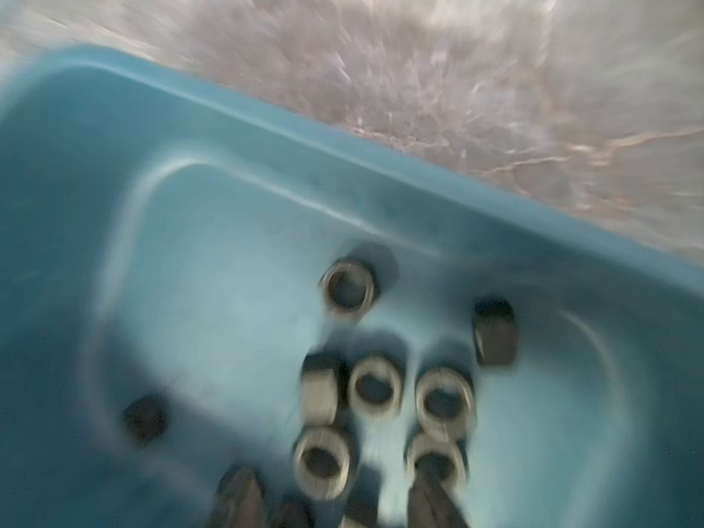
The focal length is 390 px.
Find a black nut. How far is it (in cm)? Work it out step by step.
Location: (495, 319)
Opposite edges: (473, 334), (517, 331)
Size in pixels = √((517 − 473)² + (334 − 331)²) = 44 px
Physical size ≈ 1.4 cm
Distance from the camera = focal length × physical size ÷ size in pixels = 390 × 1.4 ÷ 44 = 12.4 cm
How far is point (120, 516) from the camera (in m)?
0.156
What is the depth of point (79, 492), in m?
0.157
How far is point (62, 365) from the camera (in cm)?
17.3
